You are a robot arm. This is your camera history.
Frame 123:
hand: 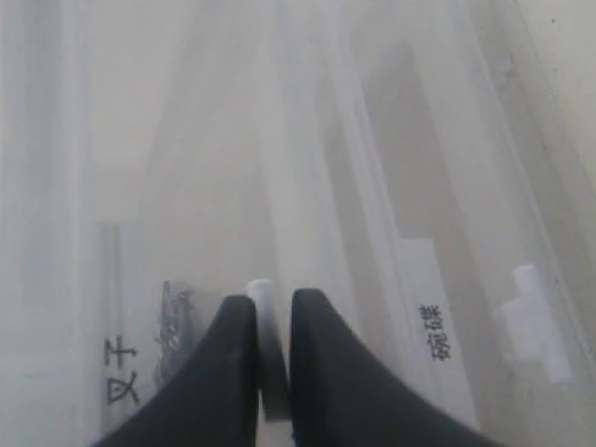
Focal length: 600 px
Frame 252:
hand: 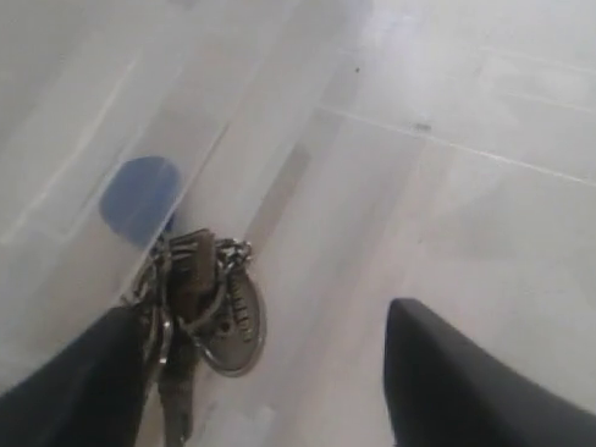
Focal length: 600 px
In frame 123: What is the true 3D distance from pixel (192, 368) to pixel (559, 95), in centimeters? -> 15.6 cm
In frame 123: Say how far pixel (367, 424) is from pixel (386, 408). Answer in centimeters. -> 0.6 cm
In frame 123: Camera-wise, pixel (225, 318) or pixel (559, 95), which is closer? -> pixel (225, 318)
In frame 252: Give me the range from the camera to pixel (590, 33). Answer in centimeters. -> 29.9 cm
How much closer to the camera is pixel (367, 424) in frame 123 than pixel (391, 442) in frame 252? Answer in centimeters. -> 16.9 cm
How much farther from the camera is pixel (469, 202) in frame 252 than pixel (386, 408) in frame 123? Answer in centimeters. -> 19.9 cm
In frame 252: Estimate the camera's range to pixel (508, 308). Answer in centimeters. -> 25.3 cm
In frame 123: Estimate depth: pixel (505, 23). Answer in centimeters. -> 21.6 cm
